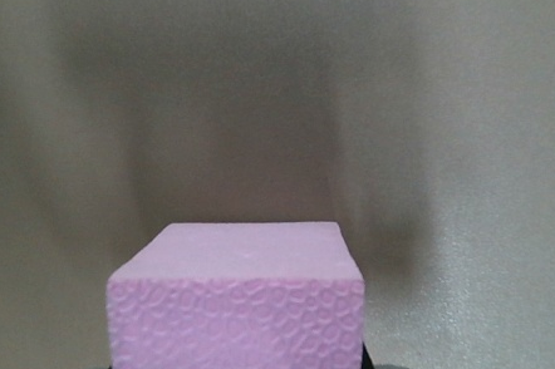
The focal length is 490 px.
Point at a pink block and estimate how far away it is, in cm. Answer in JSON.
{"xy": [235, 319], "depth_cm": 11.3}
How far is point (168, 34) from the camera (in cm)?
17.3
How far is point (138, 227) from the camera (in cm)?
17.9
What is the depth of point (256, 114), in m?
0.171
